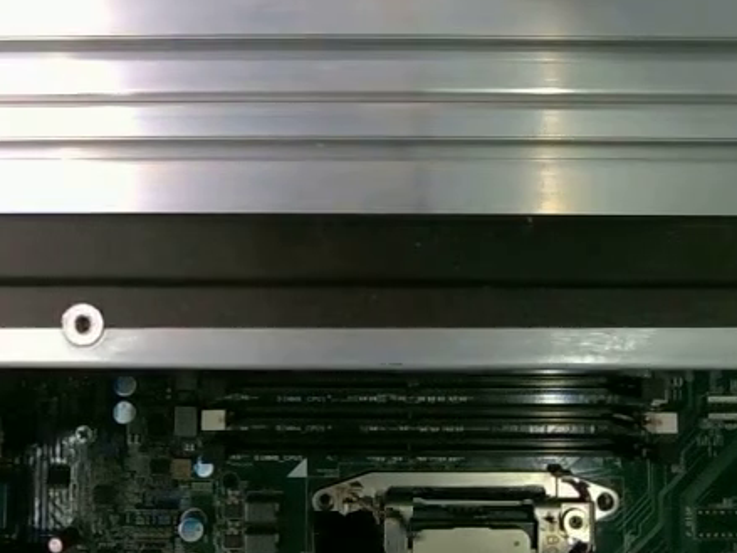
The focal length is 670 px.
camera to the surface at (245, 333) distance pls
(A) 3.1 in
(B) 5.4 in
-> (A) 3.1 in
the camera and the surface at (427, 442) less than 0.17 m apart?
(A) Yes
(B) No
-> (B) No
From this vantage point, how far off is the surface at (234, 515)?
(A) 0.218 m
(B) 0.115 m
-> (A) 0.218 m
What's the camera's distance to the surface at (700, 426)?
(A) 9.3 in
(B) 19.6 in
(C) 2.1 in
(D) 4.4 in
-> (A) 9.3 in
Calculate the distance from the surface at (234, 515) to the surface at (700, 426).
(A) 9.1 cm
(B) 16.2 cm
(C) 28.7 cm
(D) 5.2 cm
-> (B) 16.2 cm
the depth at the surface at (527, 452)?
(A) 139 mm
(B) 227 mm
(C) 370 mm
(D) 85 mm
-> (B) 227 mm
